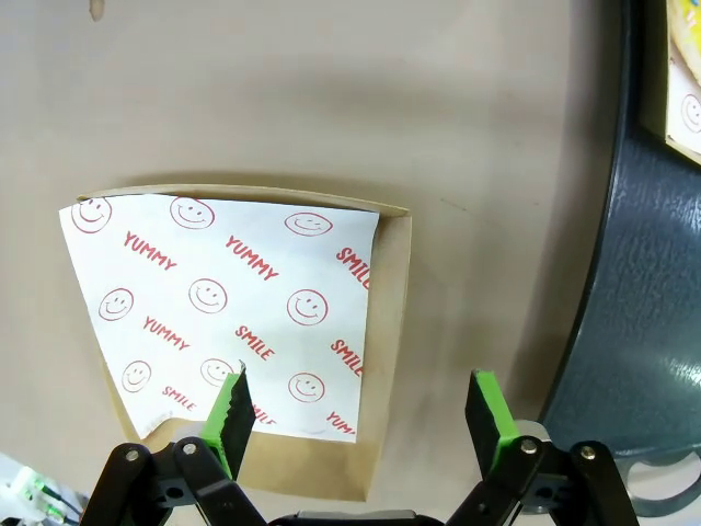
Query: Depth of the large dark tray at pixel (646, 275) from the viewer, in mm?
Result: 152
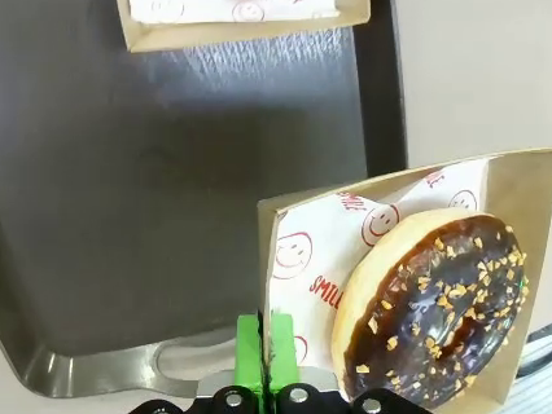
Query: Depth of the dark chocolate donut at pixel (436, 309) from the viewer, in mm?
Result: 157
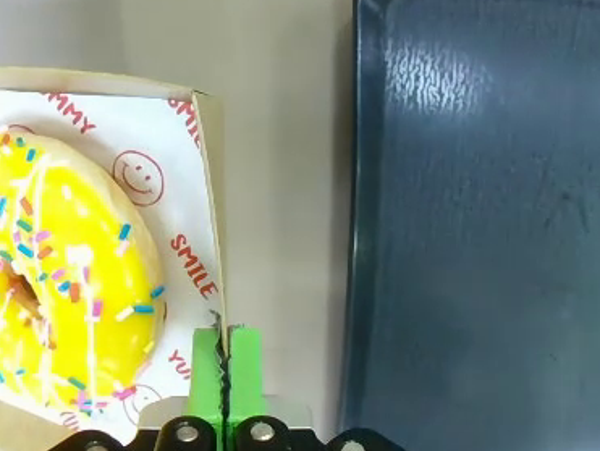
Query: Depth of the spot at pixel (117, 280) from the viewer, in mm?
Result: 139
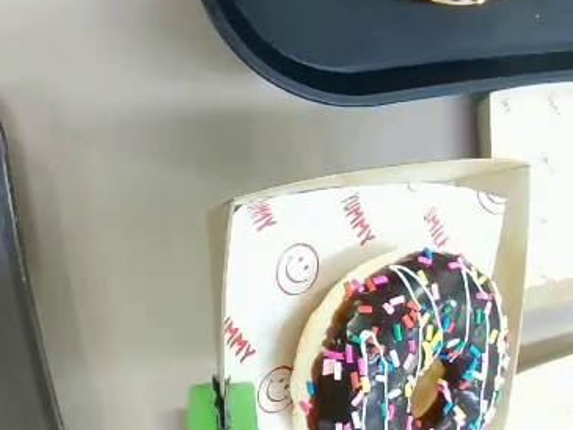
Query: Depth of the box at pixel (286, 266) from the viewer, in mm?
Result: 169
